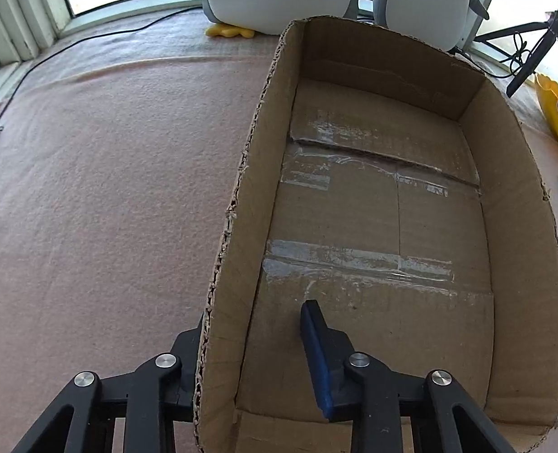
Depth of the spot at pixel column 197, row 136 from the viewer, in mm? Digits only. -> 183
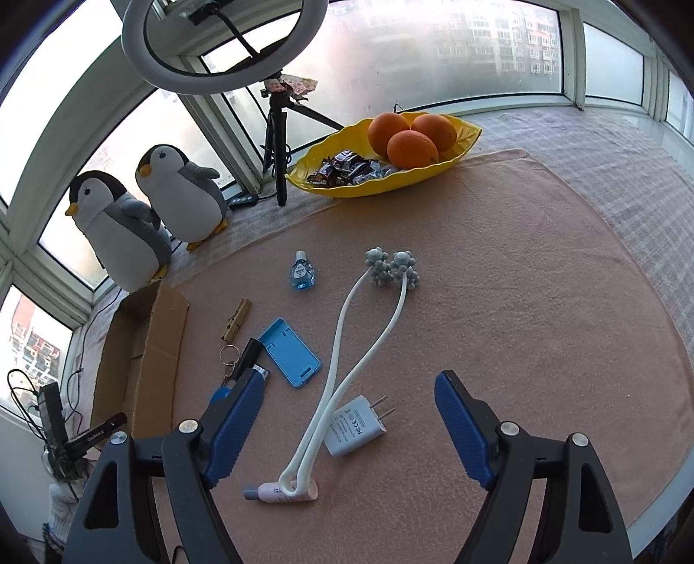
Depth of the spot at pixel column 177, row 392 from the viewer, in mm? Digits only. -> 293
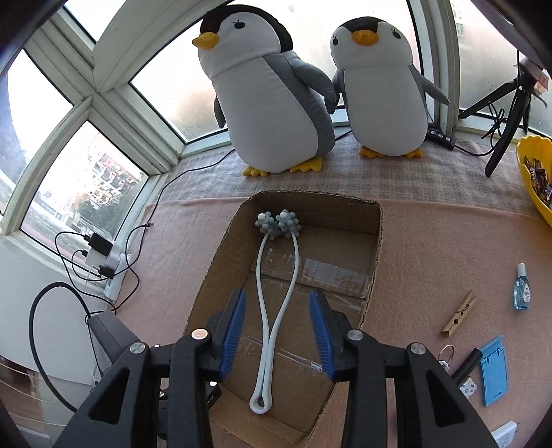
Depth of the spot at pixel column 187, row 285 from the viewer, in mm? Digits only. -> 327
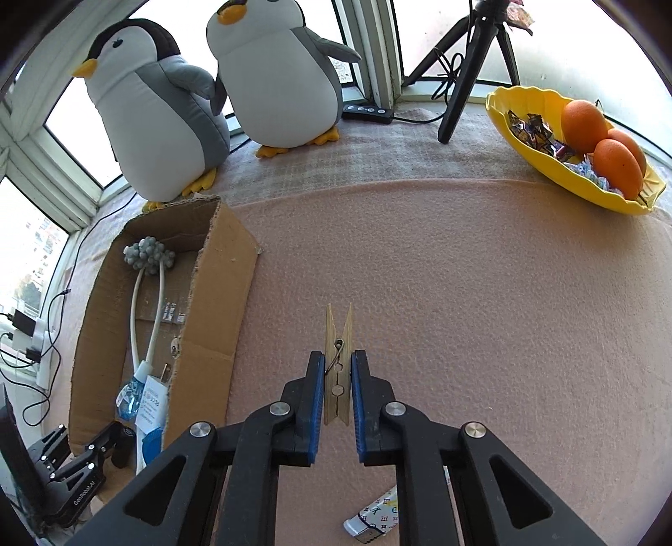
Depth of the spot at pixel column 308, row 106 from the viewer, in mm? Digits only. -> 221
